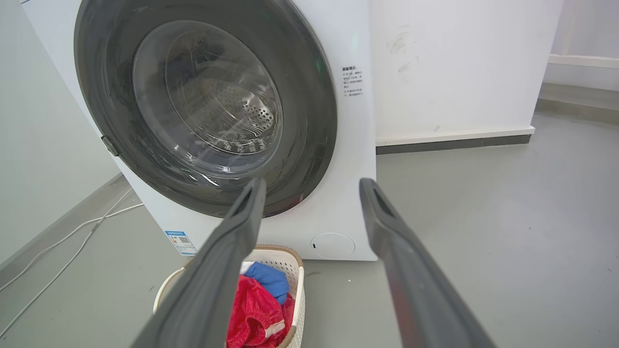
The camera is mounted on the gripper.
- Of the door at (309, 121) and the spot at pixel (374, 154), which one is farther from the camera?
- the spot at pixel (374, 154)
